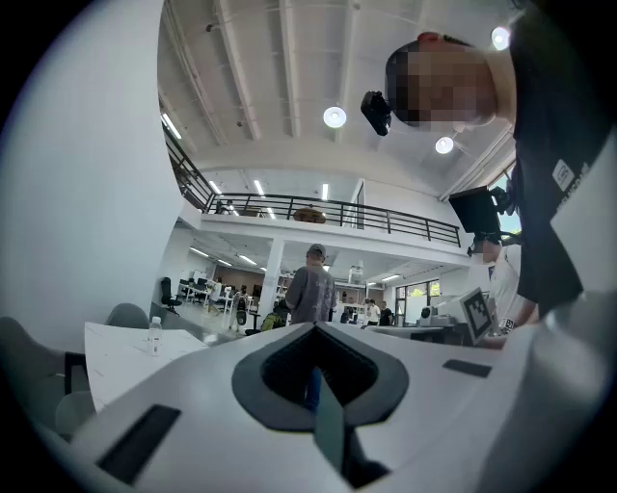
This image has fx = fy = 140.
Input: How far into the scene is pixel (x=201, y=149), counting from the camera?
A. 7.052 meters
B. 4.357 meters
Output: B.
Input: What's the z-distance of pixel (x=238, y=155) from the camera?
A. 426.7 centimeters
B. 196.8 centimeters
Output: A.
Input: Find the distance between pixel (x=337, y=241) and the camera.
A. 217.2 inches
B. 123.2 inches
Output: B.
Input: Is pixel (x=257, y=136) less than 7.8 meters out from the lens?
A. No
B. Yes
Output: B.
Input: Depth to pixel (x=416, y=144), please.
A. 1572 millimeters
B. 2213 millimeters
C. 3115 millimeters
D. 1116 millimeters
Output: C.
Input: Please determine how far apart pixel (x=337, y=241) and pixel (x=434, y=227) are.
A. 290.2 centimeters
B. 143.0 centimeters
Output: A.
